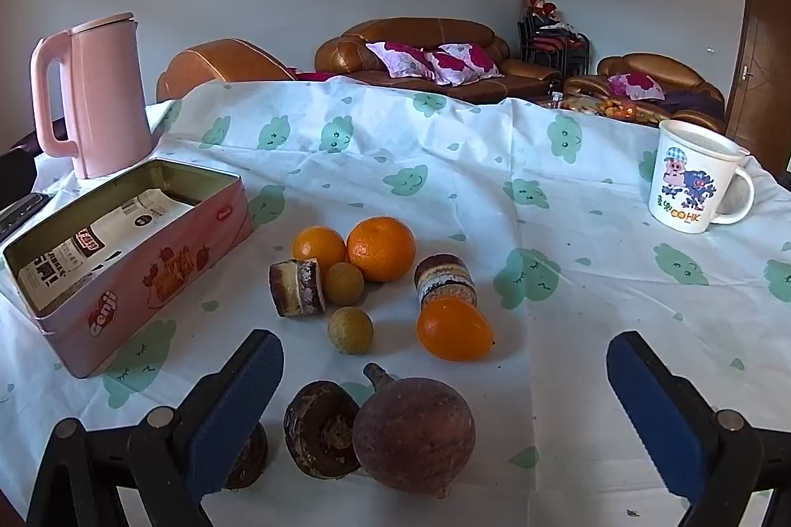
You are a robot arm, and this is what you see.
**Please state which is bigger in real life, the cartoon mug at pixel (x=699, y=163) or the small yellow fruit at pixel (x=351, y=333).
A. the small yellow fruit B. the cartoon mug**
B

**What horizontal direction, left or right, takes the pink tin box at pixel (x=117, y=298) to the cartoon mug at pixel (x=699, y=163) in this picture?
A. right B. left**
A

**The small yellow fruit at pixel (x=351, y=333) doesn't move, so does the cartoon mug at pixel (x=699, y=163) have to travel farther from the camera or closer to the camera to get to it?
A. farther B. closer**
B

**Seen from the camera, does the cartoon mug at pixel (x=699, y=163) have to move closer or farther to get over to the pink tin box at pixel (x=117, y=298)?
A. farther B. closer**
B

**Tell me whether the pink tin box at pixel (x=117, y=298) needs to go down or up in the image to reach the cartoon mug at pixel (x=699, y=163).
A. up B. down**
A

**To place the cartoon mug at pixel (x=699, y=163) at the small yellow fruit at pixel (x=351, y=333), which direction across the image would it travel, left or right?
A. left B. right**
A

